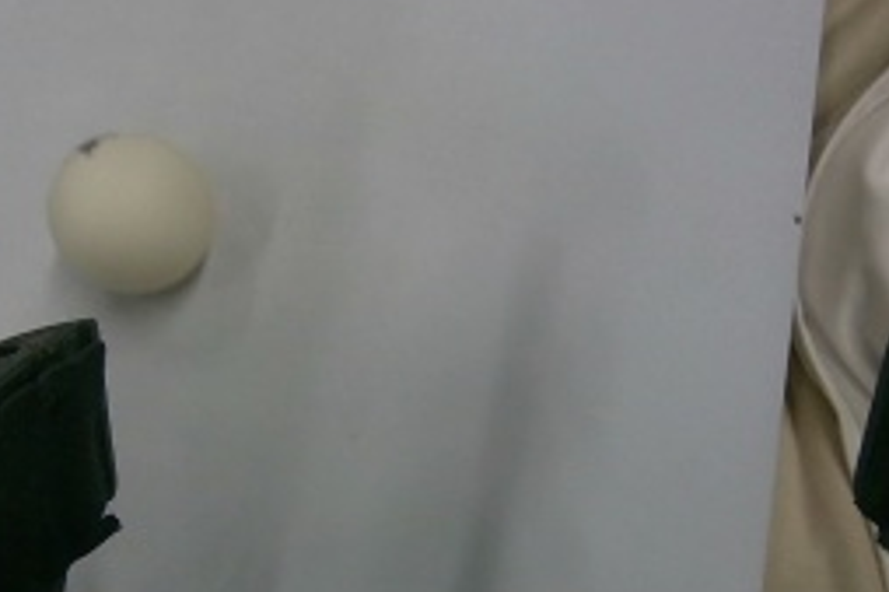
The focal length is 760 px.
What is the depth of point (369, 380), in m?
0.203
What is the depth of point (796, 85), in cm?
21.8
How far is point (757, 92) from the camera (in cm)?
21.8
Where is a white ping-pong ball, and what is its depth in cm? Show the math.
Position in the image: (131, 197)
Edges: (50, 215), (211, 215)
Size in the image = 211 - 50 = 161 px
Physical size ≈ 3.7 cm
Distance from the camera = focal length · physical size / size in the image = 760 · 3.7 / 161 = 17.5 cm
